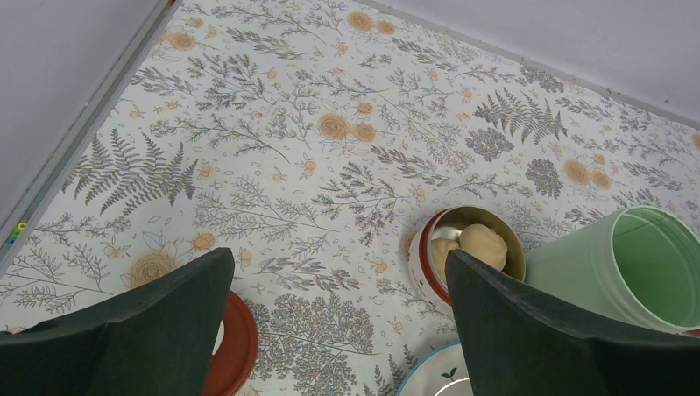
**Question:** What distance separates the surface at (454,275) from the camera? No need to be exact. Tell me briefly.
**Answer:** The surface at (454,275) sits about 14 cm away.

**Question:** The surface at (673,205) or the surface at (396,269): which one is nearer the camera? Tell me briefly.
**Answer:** It's the surface at (396,269).

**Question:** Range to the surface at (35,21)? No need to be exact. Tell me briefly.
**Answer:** The surface at (35,21) sits about 35 cm away.

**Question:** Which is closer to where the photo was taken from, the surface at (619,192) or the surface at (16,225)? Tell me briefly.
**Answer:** The surface at (16,225) sits closer.

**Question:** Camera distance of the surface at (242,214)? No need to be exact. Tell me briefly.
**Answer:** Roughly 40 cm.

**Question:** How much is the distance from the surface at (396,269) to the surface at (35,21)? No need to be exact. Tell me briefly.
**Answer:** Around 43 cm.

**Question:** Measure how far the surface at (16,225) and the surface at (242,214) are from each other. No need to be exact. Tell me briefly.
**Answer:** 23 cm or so.

